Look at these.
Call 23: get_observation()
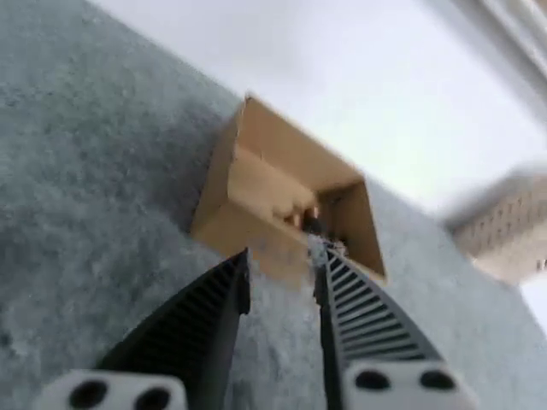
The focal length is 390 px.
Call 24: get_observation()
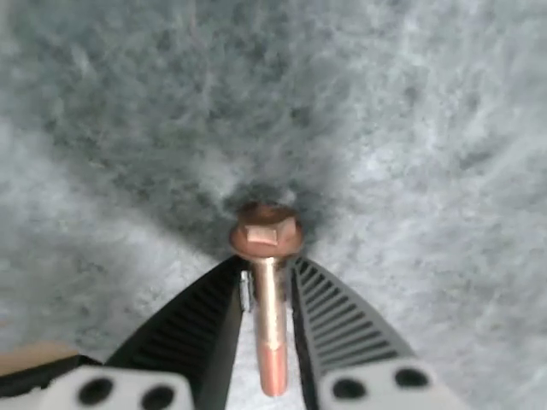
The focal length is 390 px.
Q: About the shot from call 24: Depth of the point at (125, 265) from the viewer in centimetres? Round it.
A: 13 cm
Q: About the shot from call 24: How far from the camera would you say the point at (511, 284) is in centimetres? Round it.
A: 13 cm
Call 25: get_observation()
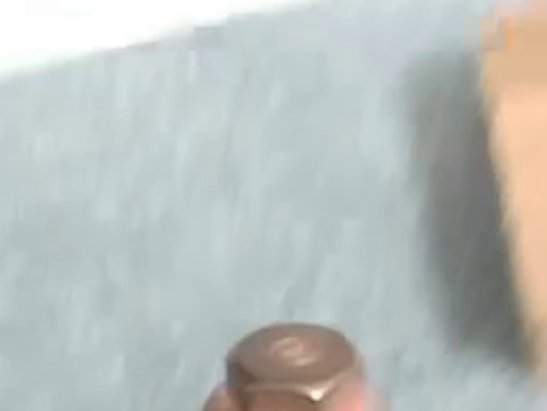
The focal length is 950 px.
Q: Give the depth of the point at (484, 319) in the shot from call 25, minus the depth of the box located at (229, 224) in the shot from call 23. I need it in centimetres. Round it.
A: 14 cm
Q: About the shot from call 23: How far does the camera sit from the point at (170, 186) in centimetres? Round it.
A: 29 cm
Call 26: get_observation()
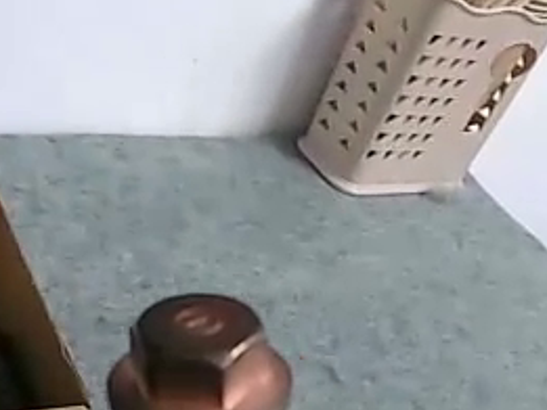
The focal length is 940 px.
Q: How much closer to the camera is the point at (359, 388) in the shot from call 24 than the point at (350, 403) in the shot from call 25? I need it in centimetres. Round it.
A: 4 cm
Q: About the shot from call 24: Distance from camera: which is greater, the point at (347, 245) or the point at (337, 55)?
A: the point at (347, 245)
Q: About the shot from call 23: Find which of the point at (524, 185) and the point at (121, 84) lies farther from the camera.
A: the point at (524, 185)
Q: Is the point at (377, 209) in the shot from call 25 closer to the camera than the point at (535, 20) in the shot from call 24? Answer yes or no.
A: no
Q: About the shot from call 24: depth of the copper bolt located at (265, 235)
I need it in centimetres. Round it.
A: 11 cm
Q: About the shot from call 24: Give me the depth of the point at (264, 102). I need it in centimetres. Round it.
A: 10 cm
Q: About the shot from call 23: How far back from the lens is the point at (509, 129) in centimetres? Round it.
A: 54 cm
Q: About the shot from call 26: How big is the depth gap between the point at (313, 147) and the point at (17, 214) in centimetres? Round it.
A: 22 cm
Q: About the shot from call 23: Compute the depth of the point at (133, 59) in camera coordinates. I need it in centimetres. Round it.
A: 37 cm
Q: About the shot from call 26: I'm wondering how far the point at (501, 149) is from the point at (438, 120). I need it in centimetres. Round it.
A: 17 cm
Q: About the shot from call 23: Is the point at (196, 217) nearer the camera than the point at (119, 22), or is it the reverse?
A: the point at (196, 217)
